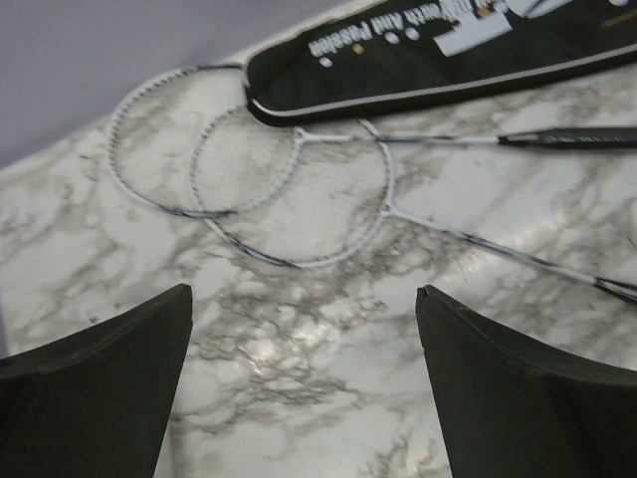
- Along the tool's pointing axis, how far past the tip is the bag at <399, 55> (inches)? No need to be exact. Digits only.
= 14
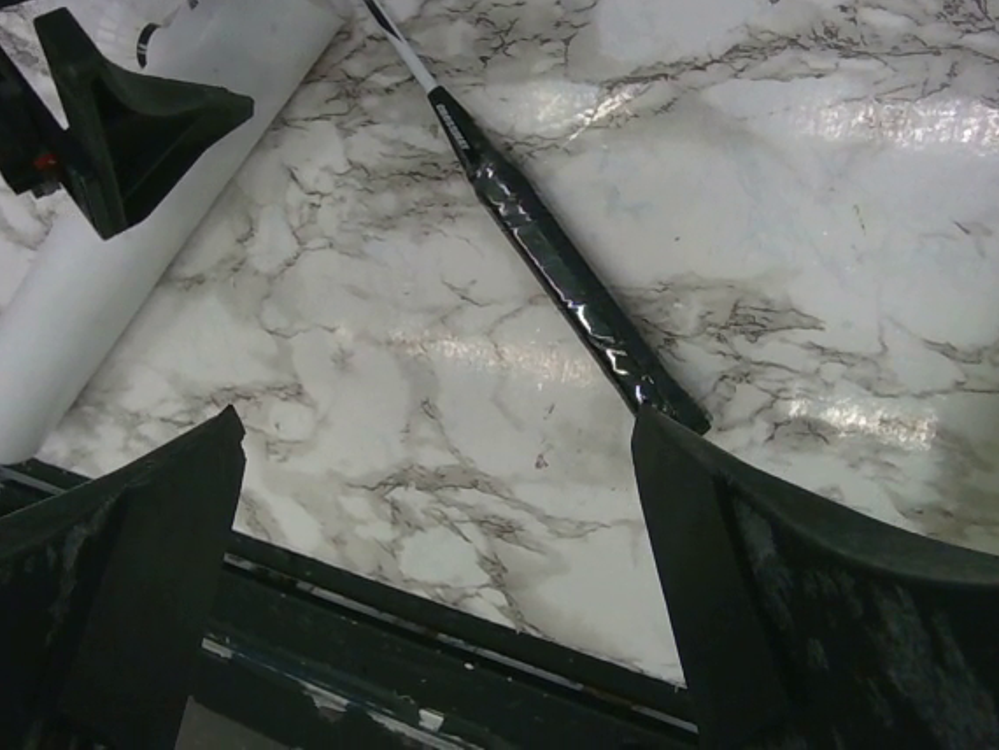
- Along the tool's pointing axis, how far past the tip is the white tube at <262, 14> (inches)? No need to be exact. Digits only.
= 9
